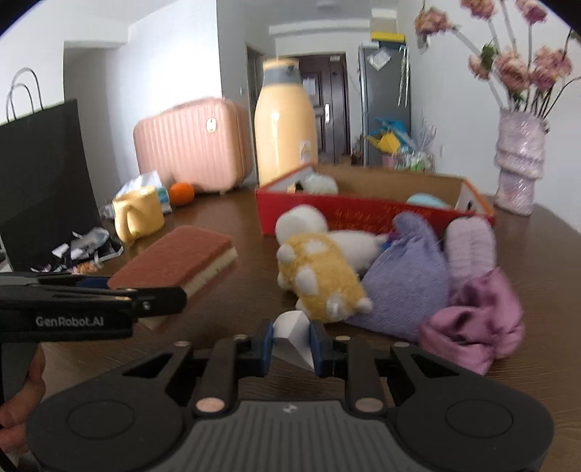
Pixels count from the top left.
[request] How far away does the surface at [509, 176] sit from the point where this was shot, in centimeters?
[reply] 44.8 cm.
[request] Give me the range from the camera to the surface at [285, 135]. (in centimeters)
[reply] 52.2 cm.
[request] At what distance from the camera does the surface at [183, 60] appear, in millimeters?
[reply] 2212 mm.
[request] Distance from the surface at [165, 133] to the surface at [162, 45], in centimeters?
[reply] 293.5 cm.
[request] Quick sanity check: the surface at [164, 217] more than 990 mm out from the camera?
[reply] Nope.
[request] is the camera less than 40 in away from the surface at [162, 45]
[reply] Nope.
